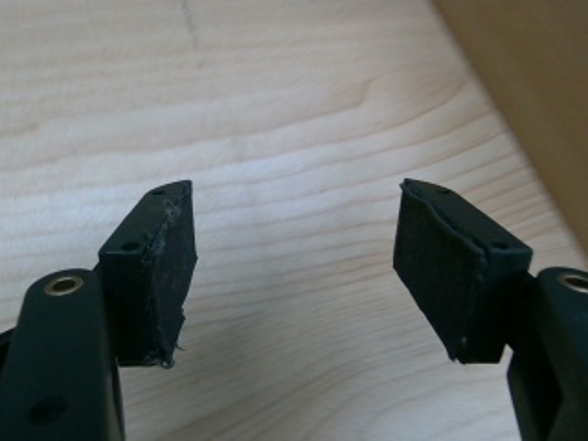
Need depth of the point seen at (579, 111) from the camera. Round it.
approximately 6 in
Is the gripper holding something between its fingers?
No, there is nothing between the fingers.
Of the point at (179, 162) and the point at (546, 214), which has the smaller depth?
the point at (179, 162)
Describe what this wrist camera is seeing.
Two black gripper fingers with worn, ragged-edged pads reach in from the lower left and lower right, with an open gap between them. Beyond them is a pale surface with curved wood grain. A plain brown surface with a straight edge fills the upper right corner.
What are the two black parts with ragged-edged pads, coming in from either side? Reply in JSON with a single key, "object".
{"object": "gripper fingers"}
